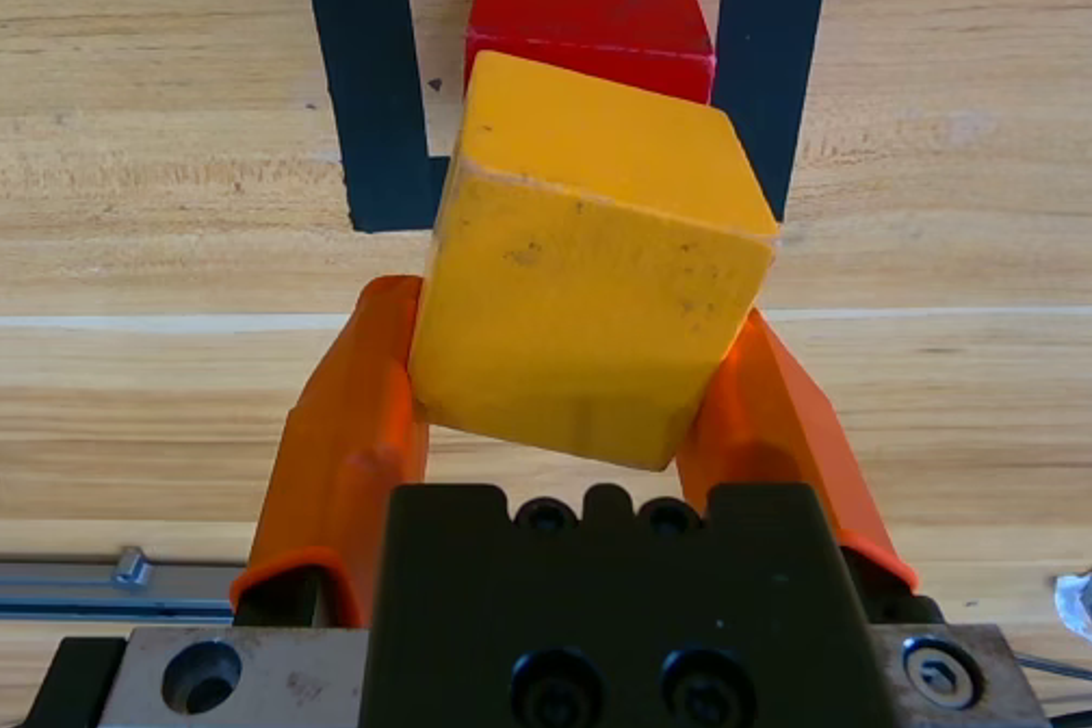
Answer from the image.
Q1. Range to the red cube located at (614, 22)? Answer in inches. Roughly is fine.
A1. Close to 6 in.

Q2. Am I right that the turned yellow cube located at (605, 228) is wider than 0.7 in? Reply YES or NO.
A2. YES.

